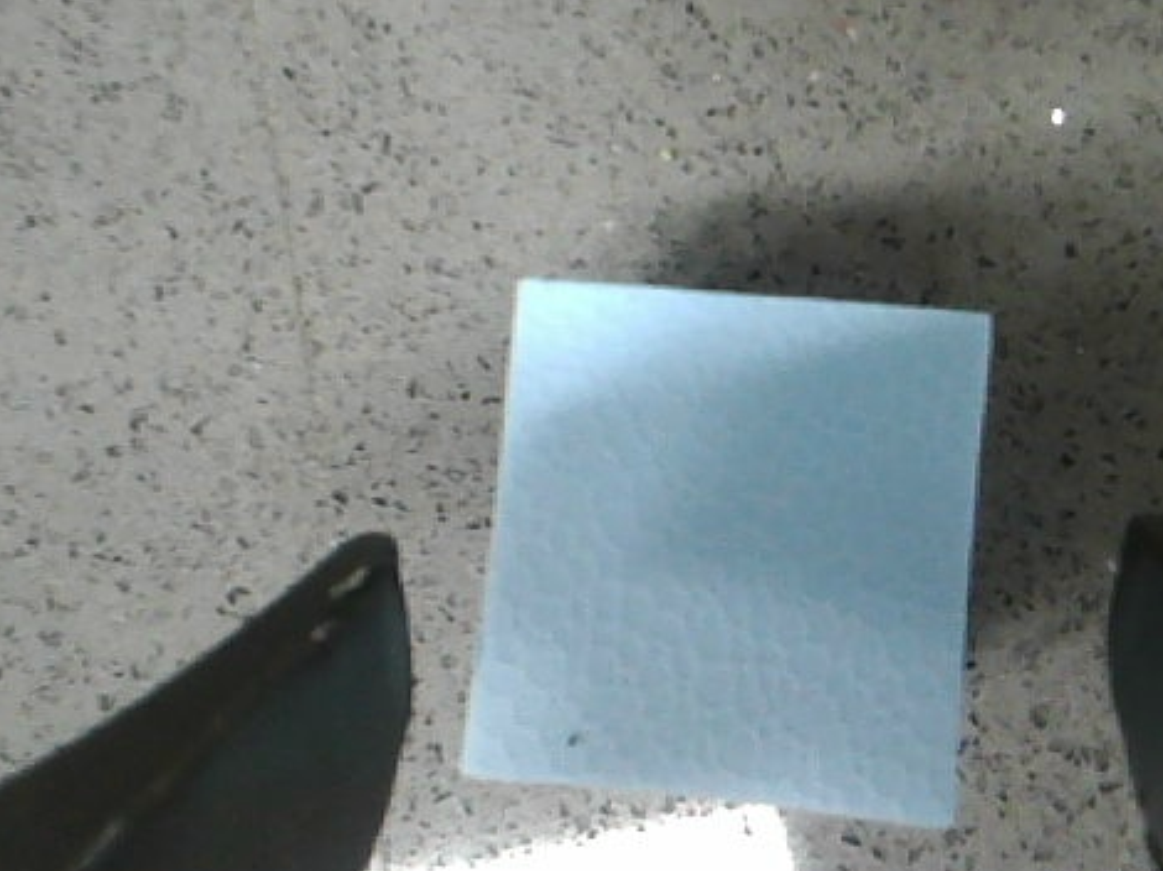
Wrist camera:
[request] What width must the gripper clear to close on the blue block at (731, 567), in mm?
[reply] 57 millimeters
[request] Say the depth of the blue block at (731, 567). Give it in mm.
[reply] 146 millimeters
